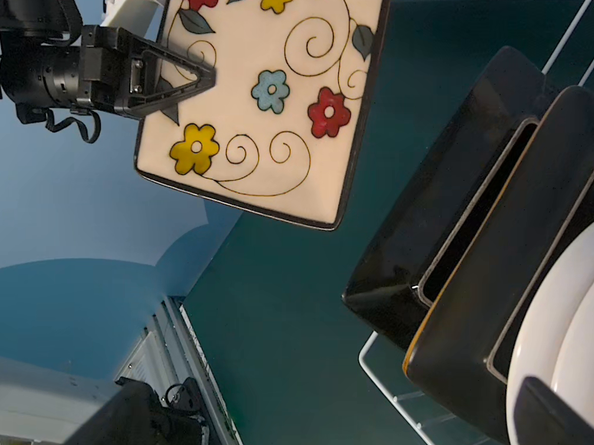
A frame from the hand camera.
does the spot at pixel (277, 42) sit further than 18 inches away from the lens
No.

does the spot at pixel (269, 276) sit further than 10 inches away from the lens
Yes.

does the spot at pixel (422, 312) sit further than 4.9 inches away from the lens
Yes.

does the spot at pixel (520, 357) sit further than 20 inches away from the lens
No.

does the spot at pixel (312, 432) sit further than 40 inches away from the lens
No.

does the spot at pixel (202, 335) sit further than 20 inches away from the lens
Yes.

